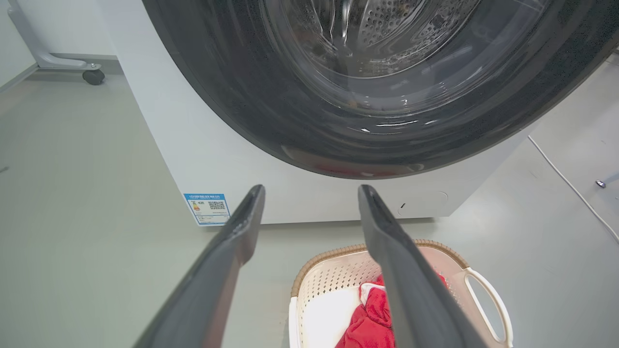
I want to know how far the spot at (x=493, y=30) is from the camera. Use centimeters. Estimated at 24.9 centimeters.
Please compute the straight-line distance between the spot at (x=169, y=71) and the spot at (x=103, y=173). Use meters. I get 0.478 meters.
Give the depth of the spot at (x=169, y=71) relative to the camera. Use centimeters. 22.4 centimeters or so.
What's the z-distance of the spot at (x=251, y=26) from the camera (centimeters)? 19.9 centimeters, roughly.
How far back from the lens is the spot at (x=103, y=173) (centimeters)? Approximately 53.7 centimeters.
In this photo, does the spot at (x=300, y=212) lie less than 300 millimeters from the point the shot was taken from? no
